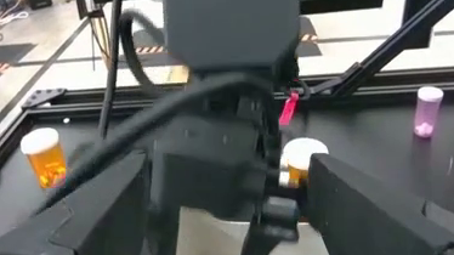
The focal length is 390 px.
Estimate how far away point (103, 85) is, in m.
0.713
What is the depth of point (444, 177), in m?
0.437
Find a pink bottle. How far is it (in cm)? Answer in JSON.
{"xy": [430, 94], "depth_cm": 48.4}
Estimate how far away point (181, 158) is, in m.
0.186
